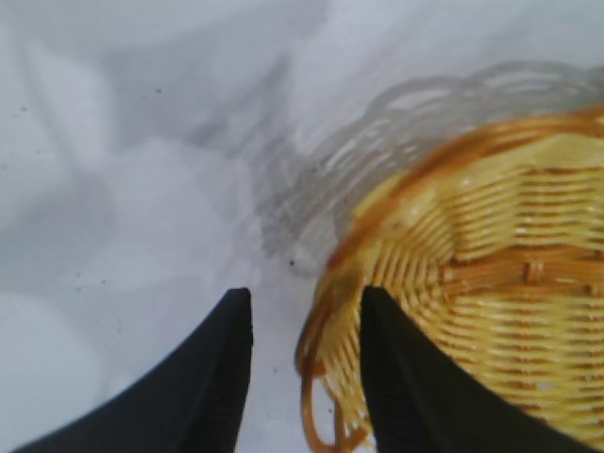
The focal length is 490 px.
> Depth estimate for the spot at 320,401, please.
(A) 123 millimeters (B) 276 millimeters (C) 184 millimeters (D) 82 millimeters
C
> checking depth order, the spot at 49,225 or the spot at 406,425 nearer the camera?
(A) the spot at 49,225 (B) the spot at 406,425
B
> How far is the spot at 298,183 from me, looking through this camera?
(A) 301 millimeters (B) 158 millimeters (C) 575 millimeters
B
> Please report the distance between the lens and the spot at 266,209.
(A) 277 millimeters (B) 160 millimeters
B
